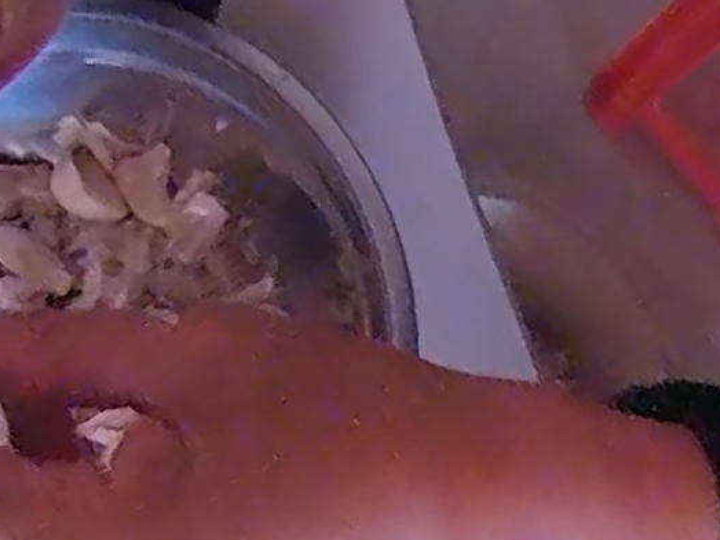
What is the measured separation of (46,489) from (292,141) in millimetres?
166

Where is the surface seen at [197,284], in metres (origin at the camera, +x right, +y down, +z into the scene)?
(-0.057, 0.005, 0.320)

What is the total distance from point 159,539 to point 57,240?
8.05 inches

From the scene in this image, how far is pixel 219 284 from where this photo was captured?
31.9 centimetres

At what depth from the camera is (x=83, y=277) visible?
1.025 ft

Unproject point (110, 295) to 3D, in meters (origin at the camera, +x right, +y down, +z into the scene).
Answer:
(-0.086, 0.009, 0.313)

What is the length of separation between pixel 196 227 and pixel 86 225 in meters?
0.041

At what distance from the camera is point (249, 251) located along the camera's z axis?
1.046ft

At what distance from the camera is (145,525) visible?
0.144 metres

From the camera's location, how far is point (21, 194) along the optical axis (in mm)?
322

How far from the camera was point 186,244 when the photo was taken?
0.319 metres

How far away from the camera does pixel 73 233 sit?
0.327m

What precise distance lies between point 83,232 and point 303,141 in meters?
0.093

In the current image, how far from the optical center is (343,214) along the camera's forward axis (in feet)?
0.962

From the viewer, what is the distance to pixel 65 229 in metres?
0.326

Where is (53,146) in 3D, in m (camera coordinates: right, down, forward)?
(-0.110, -0.044, 0.324)
